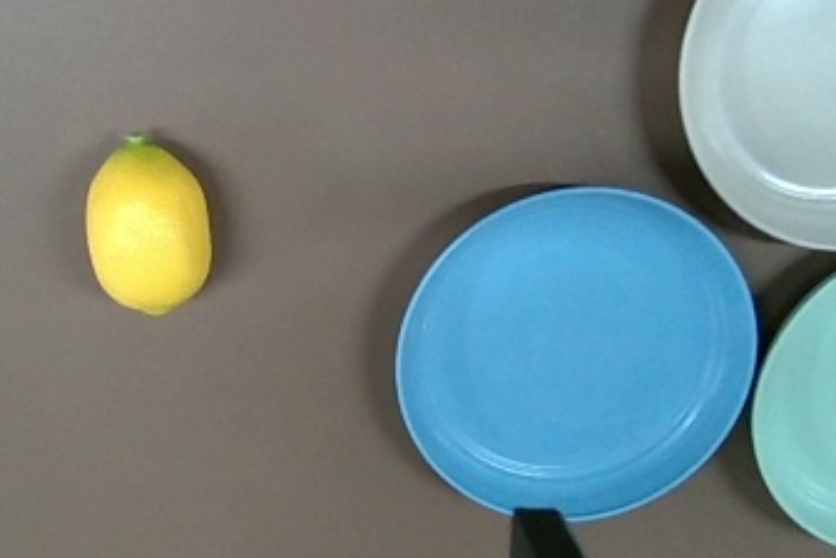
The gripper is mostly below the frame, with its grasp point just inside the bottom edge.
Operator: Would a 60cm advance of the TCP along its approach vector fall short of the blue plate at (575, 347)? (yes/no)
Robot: no
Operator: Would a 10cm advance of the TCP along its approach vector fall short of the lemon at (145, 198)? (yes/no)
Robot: yes
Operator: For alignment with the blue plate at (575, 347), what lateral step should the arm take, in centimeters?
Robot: 17.2cm right
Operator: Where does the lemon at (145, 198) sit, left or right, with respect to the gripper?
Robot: left
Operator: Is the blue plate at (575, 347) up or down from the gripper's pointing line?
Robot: down
